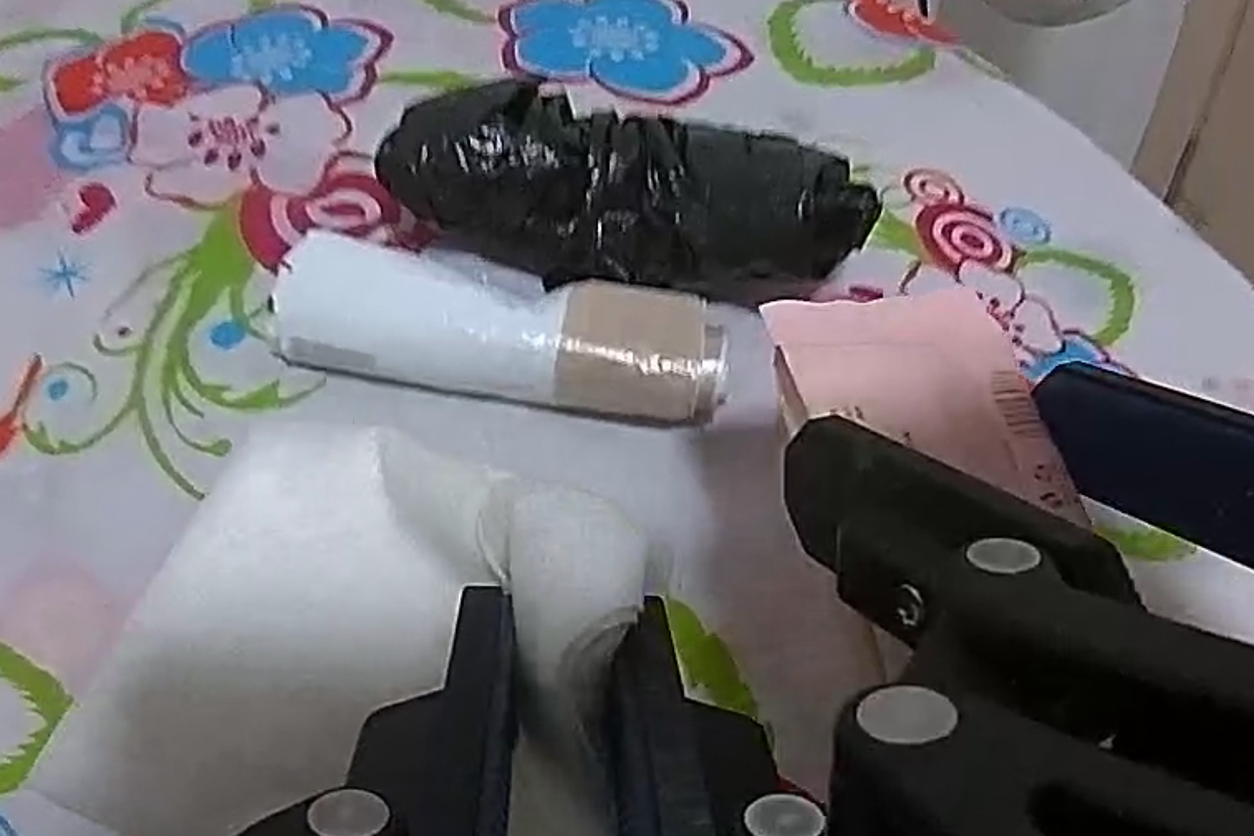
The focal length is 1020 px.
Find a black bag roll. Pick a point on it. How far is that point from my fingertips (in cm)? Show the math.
Where the fingertips would meet: at (546, 622), depth ≈ 13.1 cm
Black bag roll: at (625, 197), depth ≈ 22.6 cm
Forward = object depth − fingertip depth = 22.6 − 13.1 = 9.5 cm
Right of the fingertips ≈ 1.7 cm
Down from the fingertips ≈ -7.0 cm
Straight-line distance = √(forward² + right² + down²) = √(9.5² + 1.7² + (-7.0)²) = 11.9 cm
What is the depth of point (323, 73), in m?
0.311
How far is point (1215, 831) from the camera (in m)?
0.047
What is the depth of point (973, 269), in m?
0.247
